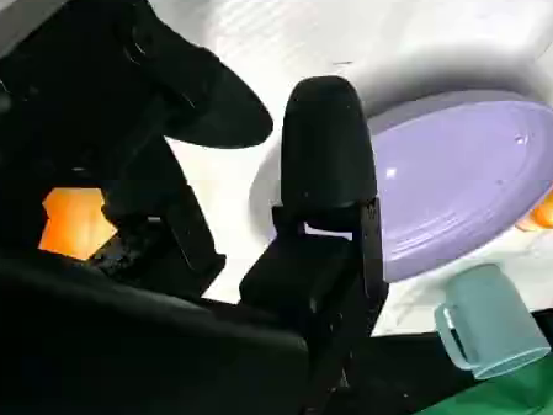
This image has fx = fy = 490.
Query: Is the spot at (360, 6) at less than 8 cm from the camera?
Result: nope
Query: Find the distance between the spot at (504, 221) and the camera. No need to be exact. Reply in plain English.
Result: About 34 cm.
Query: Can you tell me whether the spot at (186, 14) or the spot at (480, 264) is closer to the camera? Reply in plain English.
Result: Pretty sure it's the spot at (186, 14).
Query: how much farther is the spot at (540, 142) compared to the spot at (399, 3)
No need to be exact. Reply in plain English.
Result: Roughly 9 cm.
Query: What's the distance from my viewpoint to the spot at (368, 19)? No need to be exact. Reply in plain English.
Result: About 20 cm from the camera.
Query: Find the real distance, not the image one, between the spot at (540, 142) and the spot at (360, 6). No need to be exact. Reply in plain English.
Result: That's roughly 16 cm.
